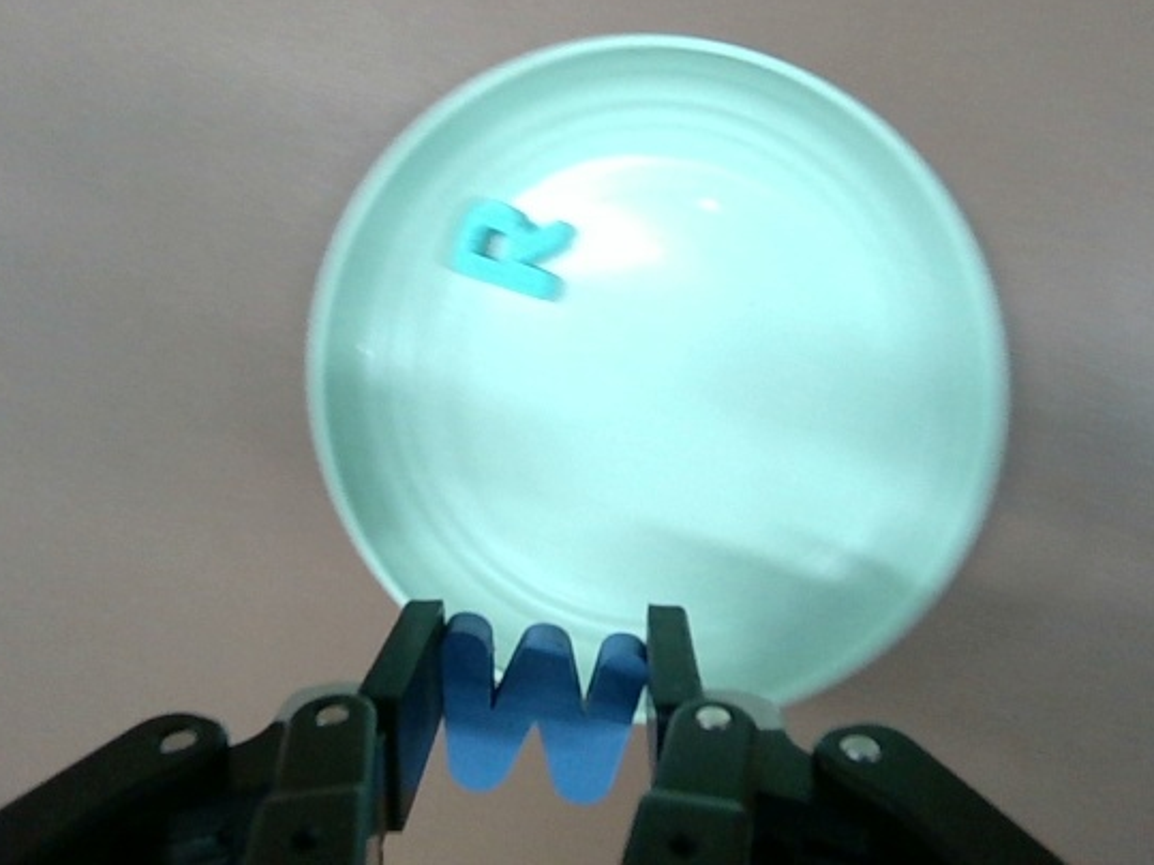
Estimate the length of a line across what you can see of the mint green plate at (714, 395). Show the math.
Actual span ~ 20.1 cm
Edge pixels: (312, 310), (1005, 408)
Span in the image = sqrt((1005 - 312)**2 + (408 - 310)**2) = 700 px
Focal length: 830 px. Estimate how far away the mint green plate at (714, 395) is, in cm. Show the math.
Distance from the camera = focal length * actual span / span in the image = 830 * 20.1 / 700 = 23.8 cm
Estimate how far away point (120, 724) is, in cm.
31.5
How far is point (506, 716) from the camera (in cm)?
14.7
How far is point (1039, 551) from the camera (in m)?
0.249
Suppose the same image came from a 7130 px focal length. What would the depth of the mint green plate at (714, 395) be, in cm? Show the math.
Distance from the camera = focal length * actual span / span in the image = 7130 * 20.1 / 700 = 204.7 cm
